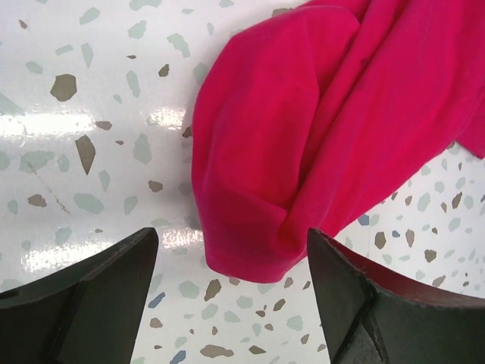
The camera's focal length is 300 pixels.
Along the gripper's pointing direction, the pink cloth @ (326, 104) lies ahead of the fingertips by 0.11 metres.
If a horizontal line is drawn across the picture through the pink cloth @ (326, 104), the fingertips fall below it.
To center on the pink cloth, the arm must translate right.
